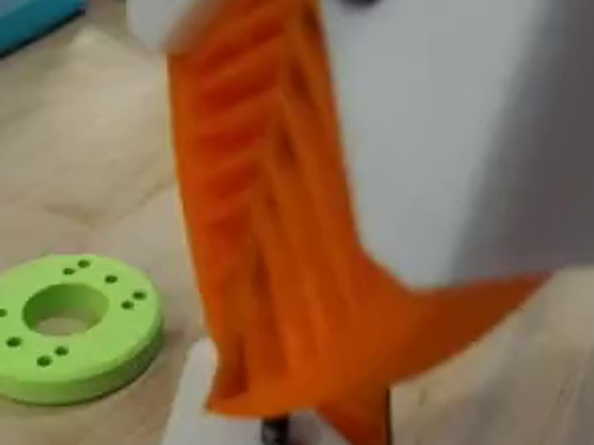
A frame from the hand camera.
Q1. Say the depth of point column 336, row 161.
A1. 10.5 centimeters

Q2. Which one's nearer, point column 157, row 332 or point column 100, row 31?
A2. Point column 157, row 332

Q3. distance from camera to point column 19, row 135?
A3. 53.3 centimeters

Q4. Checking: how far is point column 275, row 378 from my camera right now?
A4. 12.3 centimeters

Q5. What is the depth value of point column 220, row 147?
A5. 13.6 centimeters

